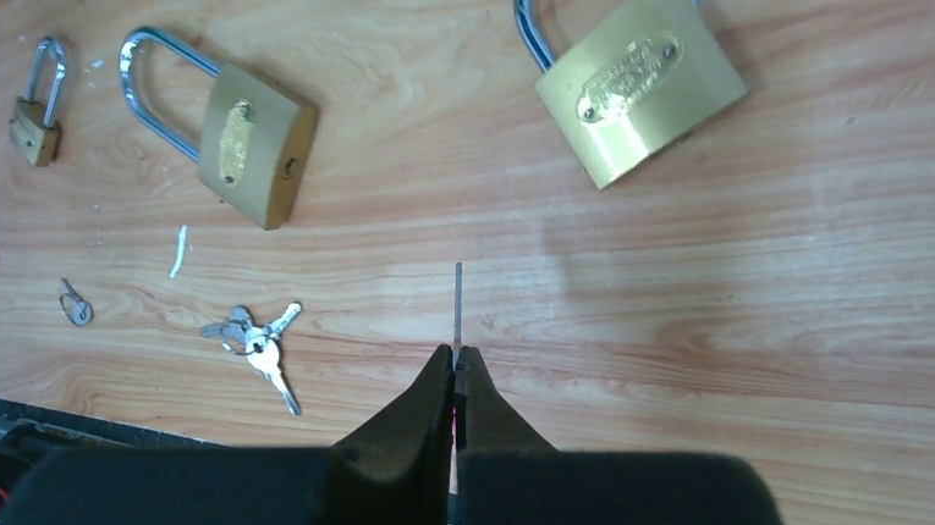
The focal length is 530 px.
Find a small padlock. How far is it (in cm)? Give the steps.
Position in the image: (34, 127)
Endpoints: (32, 164), (43, 38)
Apparent span = sqrt((43 - 32)^2 + (164 - 38)^2) = 126 px
Real span: about 6.9 cm
Distance = focal length * real span / apparent span = 530 * 6.9 / 126 = 29.0 cm
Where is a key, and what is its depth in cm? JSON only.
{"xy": [260, 347], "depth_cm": 25.9}
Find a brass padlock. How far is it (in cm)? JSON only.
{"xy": [647, 78], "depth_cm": 14.5}
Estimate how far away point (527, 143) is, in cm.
18.0
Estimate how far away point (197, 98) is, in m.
0.245
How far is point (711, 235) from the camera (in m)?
0.161
